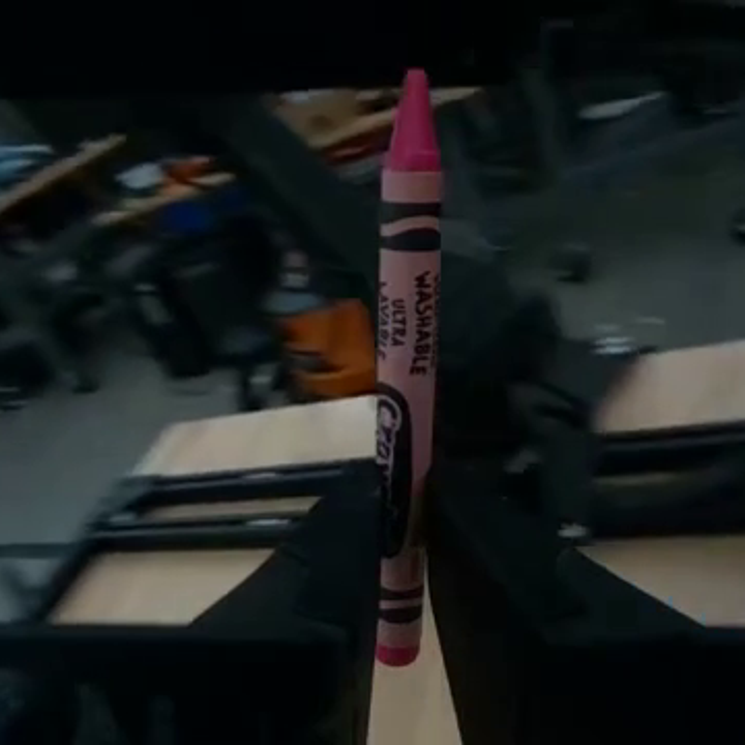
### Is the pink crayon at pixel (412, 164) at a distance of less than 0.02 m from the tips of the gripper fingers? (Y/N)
N.

